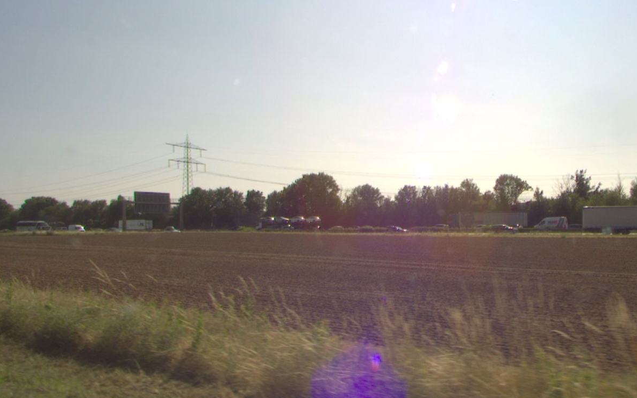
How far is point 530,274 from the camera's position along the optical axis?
2287 centimetres

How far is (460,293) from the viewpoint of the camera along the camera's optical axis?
53.9 ft

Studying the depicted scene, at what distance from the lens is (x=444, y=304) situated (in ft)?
46.9

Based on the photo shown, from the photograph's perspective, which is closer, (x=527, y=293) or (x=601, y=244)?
(x=527, y=293)

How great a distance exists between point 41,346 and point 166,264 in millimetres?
19091

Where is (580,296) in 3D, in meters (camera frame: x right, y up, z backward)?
(8.17, -2.92, -15.40)

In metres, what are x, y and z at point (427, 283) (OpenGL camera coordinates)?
(4.06, -3.02, -19.10)

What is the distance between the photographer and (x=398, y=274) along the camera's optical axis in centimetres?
2276

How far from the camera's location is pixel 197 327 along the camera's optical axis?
692 centimetres

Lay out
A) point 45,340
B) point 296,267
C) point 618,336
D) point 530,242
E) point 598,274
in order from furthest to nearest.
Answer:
point 530,242 > point 296,267 > point 598,274 > point 618,336 > point 45,340

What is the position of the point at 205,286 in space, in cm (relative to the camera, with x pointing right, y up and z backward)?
(-369, -283, -1816)

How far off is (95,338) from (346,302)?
8059 millimetres

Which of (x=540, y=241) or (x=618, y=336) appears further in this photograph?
(x=540, y=241)

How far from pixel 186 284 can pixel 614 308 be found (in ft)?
44.9

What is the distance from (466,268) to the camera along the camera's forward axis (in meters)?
25.7

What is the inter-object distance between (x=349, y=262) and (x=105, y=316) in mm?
22434

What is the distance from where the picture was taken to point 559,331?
10.4 metres

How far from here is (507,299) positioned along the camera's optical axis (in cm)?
1506

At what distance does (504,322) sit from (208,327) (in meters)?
6.73

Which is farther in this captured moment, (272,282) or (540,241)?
(540,241)

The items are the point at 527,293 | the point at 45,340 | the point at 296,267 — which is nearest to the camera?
the point at 45,340

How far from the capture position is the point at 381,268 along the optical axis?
26683 mm

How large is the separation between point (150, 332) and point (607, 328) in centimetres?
920
